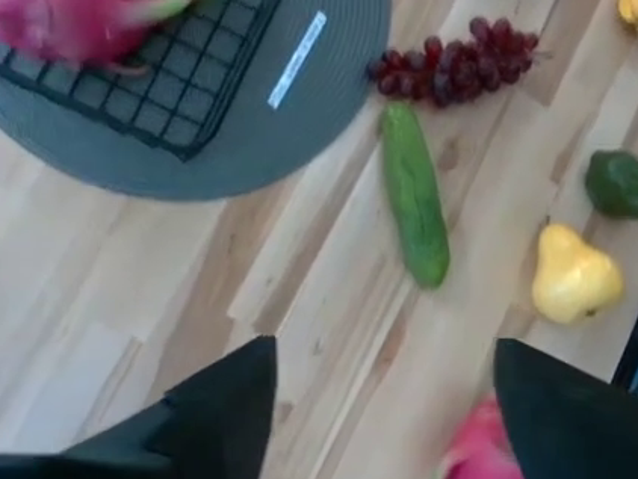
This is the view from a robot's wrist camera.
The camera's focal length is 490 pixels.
How broad is the yellow pear at (578, 284)? A rough figure will do.
=> ~7 cm.
Distance of the dragon fruit at (83, 32) relative to the yellow pear at (578, 284)? A rough figure will do.
=> ~41 cm.
Does the cucumber at (410, 168) fit in 9 cm of space side to side? True or false?
=> True.
Along whichever side is longest, how long is the cucumber at (410, 168)? A rough figure will do.
=> ~16 cm.
Work out how far the avocado at (622, 182) is from the cucumber at (410, 168). A rough figure will do.
=> ~20 cm.
